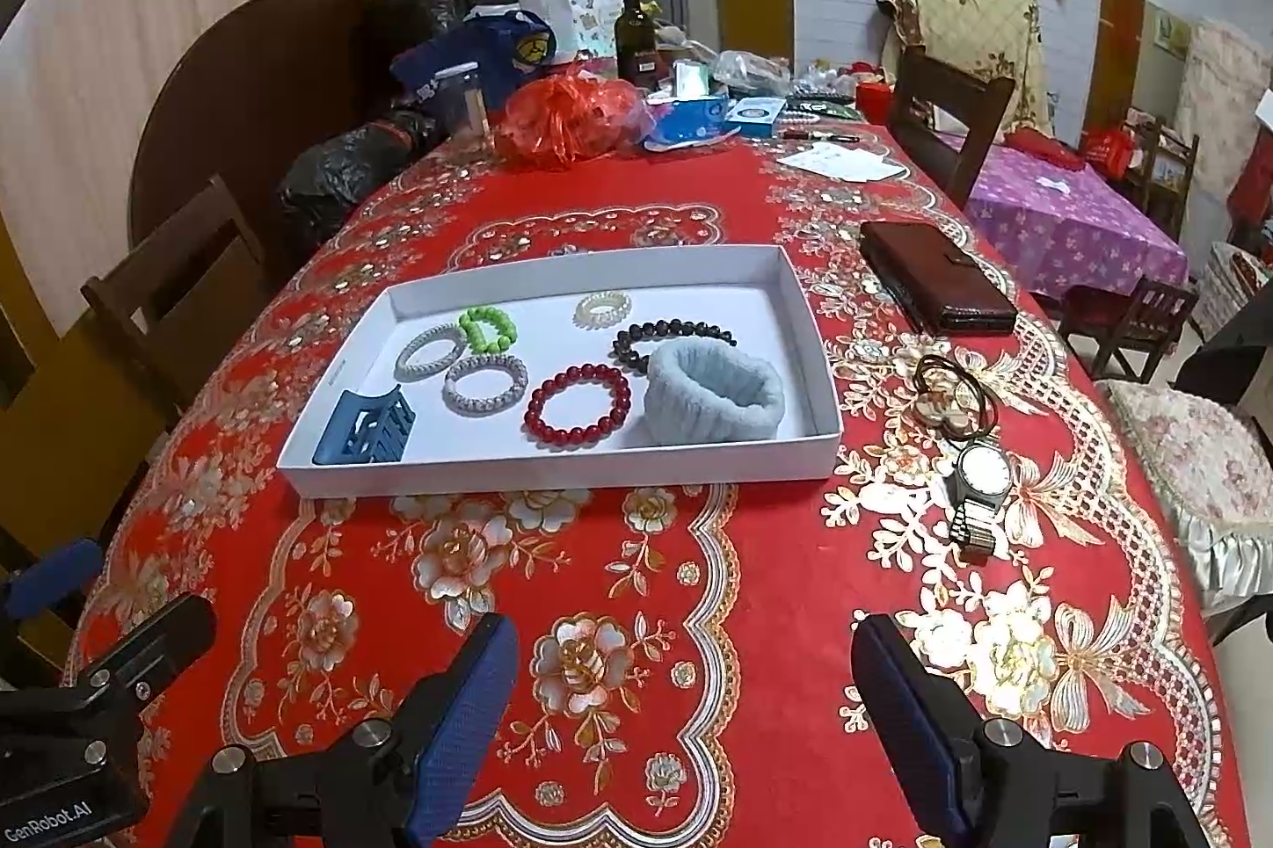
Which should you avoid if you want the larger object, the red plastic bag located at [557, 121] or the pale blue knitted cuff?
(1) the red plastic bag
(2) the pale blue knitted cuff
(2)
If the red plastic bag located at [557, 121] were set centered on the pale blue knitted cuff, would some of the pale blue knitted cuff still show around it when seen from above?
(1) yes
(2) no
(2)
